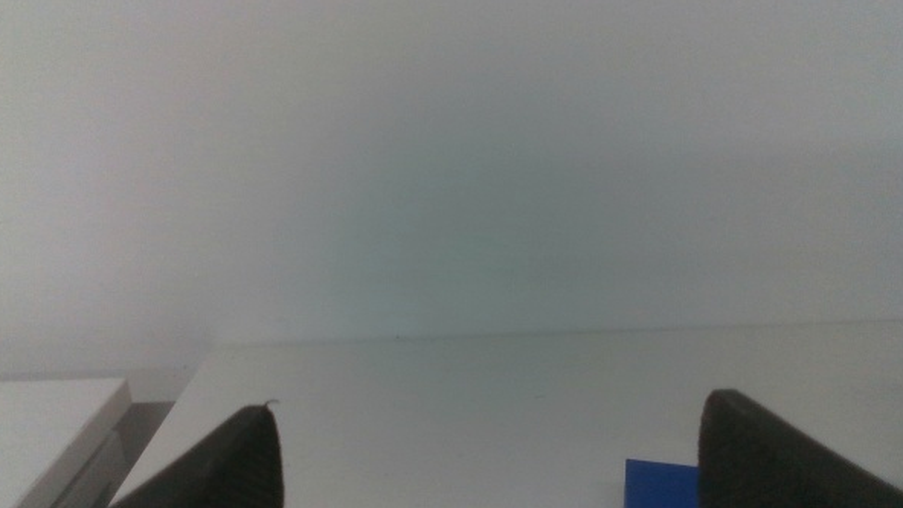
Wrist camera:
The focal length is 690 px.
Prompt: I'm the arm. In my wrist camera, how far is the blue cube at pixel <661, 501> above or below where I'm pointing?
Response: Go 163 mm down.

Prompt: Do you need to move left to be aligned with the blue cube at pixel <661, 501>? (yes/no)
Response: no

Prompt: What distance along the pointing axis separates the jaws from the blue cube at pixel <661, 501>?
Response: Approximately 188 mm.

